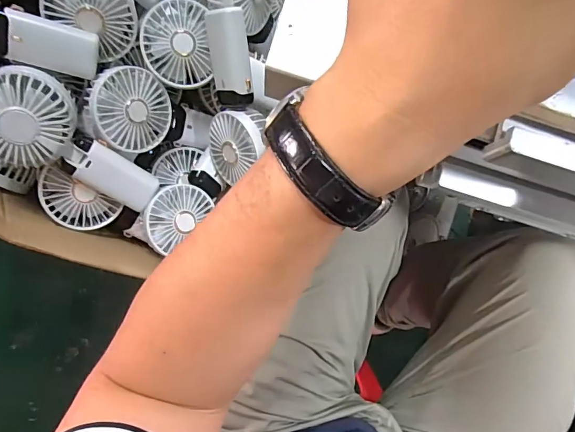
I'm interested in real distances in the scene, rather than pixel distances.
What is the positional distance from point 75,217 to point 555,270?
51.3 centimetres

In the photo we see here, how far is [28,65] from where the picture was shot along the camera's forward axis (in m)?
0.412

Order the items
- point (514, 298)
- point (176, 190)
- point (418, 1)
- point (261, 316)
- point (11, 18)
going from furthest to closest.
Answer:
point (176, 190) → point (514, 298) → point (11, 18) → point (261, 316) → point (418, 1)

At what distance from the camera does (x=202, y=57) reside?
46.3 cm

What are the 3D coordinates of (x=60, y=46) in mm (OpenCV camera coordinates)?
(-222, -165, 413)

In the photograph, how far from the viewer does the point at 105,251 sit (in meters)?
0.445

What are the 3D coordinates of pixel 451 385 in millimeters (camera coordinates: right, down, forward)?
(179, 185, 448)

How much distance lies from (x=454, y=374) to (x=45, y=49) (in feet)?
1.757

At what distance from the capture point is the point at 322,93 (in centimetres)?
17.7

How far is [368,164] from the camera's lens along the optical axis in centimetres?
16.5

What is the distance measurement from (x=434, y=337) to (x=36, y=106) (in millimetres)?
499

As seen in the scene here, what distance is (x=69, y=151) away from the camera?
0.422 m

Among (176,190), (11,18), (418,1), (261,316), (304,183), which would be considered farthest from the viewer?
(176,190)

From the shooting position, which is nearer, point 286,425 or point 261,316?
point 261,316

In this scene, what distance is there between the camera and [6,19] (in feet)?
1.267

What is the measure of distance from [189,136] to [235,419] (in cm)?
33.0

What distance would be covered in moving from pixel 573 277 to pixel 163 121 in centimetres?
46.5

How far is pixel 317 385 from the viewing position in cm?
45.2

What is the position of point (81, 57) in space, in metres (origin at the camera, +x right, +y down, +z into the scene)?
(-0.207, -0.158, 0.424)

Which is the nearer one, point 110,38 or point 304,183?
point 304,183

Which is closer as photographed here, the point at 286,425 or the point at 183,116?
the point at 286,425

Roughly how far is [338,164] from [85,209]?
39.3cm

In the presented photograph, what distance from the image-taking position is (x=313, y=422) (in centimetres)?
45.3
